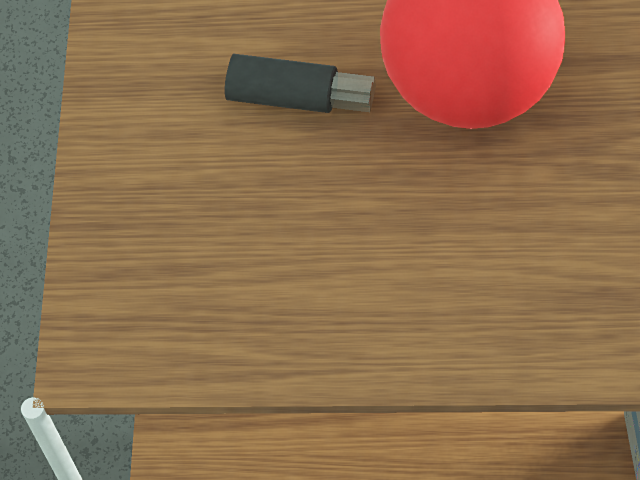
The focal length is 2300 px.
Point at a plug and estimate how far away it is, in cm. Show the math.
Pixel: (296, 85)
Endpoints: (226, 76), (373, 94)
Apparent span = sqrt((373 - 226)^2 + (94 - 76)^2) = 148 px
Real span: about 5.5 cm
Distance from the camera = focal length * real span / apparent span = 2300 * 5.5 / 148 = 85.5 cm
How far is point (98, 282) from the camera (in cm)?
83.8
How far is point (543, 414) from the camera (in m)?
1.002
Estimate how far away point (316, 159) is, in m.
0.853
